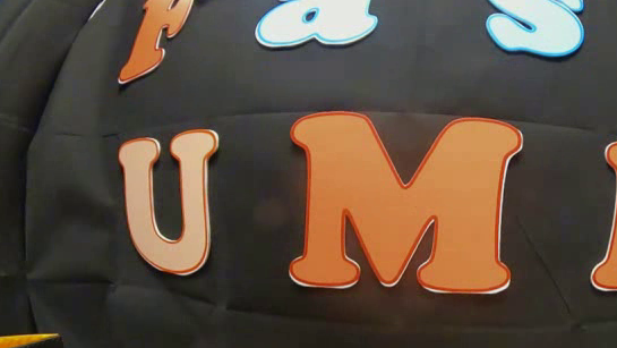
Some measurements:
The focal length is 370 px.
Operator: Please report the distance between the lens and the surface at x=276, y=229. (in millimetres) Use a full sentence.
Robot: Looking through the camera, the surface at x=276, y=229 is about 592 mm away.
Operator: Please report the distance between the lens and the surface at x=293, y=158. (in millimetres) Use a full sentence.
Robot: Looking through the camera, the surface at x=293, y=158 is about 589 mm away.
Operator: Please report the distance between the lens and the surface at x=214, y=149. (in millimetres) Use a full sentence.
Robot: Looking through the camera, the surface at x=214, y=149 is about 638 mm away.
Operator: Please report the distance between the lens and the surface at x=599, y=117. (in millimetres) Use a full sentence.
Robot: Looking through the camera, the surface at x=599, y=117 is about 440 mm away.
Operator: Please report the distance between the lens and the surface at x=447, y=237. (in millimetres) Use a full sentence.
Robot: Looking through the camera, the surface at x=447, y=237 is about 493 mm away.
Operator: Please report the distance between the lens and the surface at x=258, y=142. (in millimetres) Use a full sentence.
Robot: Looking through the camera, the surface at x=258, y=142 is about 613 mm away.
